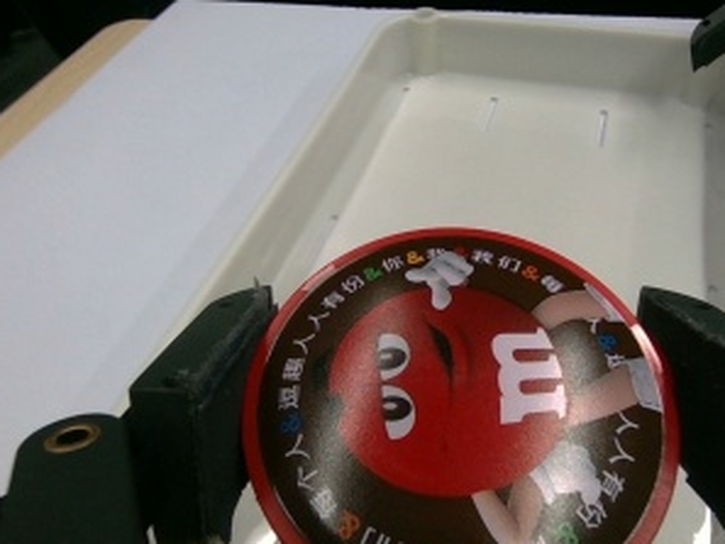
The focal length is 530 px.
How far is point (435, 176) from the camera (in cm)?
28.1
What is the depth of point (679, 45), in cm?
28.3
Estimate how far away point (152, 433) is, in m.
0.07
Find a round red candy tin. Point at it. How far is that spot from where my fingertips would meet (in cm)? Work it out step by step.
Where the fingertips would meet: pixel (453, 323), depth ≈ 11.4 cm
Round red candy tin: pixel (460, 437), depth ≈ 7.3 cm
Forward = object depth - fingertip depth = 7.3 - 11.4 = -4.1 cm
Right of the fingertips ≈ -0.2 cm
Down from the fingertips ≈ 1.3 cm
Straight-line distance = √(forward² + right² + down²) = √((-4.1)² + (-0.2)² + 1.3²) = 4.3 cm
